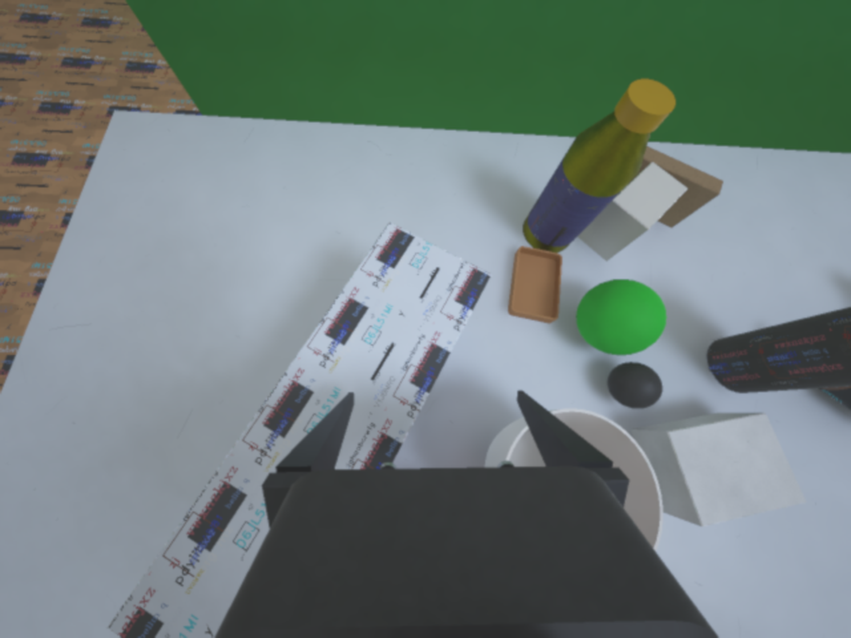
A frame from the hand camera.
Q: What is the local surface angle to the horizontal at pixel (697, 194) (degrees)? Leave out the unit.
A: 90
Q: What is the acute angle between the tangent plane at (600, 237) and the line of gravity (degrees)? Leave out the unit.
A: 0
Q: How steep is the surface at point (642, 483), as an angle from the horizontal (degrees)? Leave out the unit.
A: 89
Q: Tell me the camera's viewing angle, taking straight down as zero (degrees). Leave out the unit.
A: 18
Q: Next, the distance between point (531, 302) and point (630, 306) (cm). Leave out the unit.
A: 8.5
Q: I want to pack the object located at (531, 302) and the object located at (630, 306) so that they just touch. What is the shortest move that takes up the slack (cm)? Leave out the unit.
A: 1.5
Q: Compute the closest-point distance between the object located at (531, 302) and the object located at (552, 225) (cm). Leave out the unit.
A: 0.5
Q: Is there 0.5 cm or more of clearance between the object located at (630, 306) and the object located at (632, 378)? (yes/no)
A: Yes
